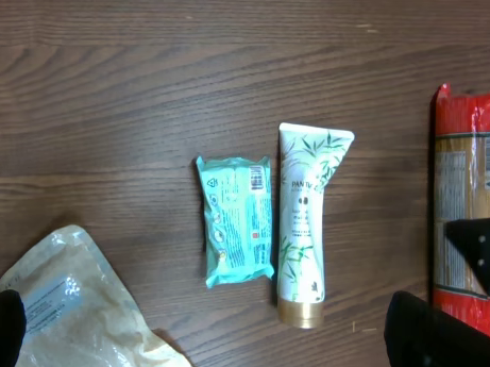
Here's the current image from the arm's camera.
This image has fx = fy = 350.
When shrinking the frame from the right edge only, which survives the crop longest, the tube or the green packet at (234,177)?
The green packet
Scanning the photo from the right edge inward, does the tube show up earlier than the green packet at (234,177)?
Yes
